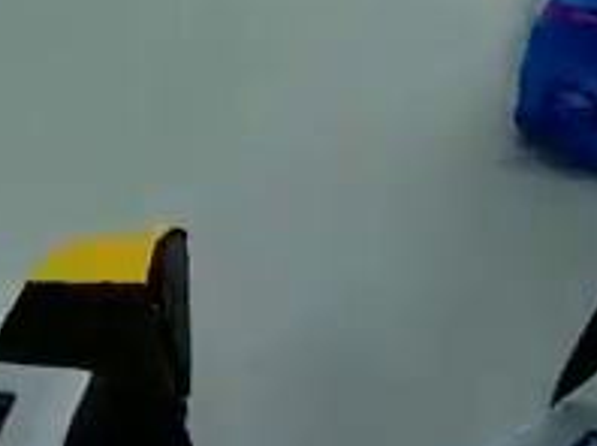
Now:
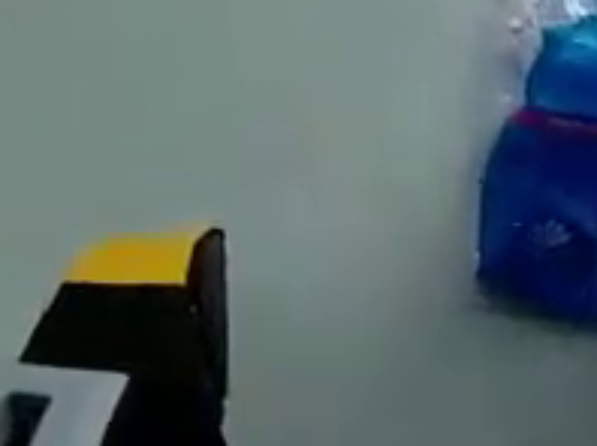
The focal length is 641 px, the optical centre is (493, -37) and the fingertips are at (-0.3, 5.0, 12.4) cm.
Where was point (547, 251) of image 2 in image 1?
[571, 111]
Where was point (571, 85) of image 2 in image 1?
out of view
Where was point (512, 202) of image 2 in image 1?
[543, 73]
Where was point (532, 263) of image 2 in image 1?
[559, 119]
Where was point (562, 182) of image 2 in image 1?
[581, 60]
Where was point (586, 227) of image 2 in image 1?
out of view
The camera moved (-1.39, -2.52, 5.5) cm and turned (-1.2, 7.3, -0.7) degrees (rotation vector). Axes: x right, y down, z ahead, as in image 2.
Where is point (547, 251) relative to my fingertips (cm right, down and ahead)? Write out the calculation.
Same point in image 1: (571, 111)
Lens distortion: too large to triangulate
Estimated depth ≈ 13.8 cm
Right of the camera ≈ 1.3 cm
Down from the camera ≈ 6.7 cm
Offset = (right, down, depth) - fingertips = (1.3, 6.7, 13.8) - (-0.3, 5.0, 12.4) = (1.6, 1.7, 1.4) cm
Between the fingers? maybe
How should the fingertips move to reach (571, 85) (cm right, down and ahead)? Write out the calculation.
Same point in image 1: out of view, so can't triangulate
Estimated depth ≈ 14.3 cm
Right of the camera = (x - centre x) × depth / focal length = (571 - 493) × 14.3 / 641 = 1.7 cm
Down from the camera = (y - centre y) × depth / focal length = (85 - (-37)) × 14.3 / 641 = 2.7 cm
Offset = (right, down, depth) - fingertips = (1.7, 2.7, 14.3) - (-0.3, 5.0, 12.4) = (2.0, -2.3, 1.9) cm
Between the fingers? no
